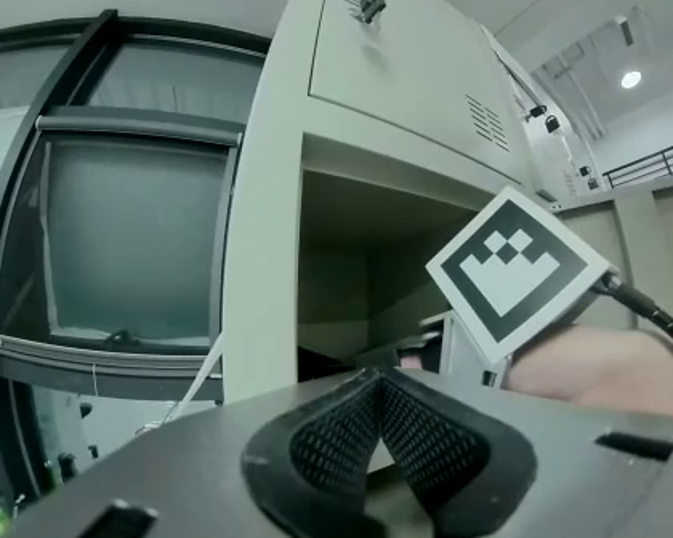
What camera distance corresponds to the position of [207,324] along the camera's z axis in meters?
0.772

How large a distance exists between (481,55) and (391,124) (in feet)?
1.037

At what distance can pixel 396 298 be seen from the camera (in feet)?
1.545

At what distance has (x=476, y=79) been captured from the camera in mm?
229

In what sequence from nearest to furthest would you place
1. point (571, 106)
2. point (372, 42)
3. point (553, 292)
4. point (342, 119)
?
point (553, 292)
point (342, 119)
point (372, 42)
point (571, 106)

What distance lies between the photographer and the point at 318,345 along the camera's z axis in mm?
513

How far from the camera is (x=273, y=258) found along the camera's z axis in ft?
0.354

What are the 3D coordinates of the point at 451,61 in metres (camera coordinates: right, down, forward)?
(0.131, -0.251, 0.210)

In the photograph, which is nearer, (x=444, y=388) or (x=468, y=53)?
(x=444, y=388)

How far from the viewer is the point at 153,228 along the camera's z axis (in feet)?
2.362

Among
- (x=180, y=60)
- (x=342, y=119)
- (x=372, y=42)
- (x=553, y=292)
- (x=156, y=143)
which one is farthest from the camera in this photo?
(x=180, y=60)

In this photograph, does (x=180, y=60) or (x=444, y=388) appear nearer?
(x=444, y=388)

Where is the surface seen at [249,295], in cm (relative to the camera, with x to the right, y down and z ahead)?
(-3.7, 1.1, 10.2)

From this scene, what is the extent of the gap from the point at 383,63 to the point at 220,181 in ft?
2.642

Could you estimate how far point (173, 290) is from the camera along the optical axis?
741mm

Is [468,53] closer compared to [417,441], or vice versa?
[417,441]

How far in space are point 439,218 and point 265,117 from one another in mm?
300

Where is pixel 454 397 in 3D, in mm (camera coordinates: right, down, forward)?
(42, 48, 77)

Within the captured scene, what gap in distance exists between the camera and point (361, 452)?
9.3cm

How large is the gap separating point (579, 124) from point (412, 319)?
6568 mm

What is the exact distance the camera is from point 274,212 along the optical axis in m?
0.111

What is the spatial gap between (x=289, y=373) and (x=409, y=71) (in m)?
0.253

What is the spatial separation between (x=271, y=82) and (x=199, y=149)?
0.874m
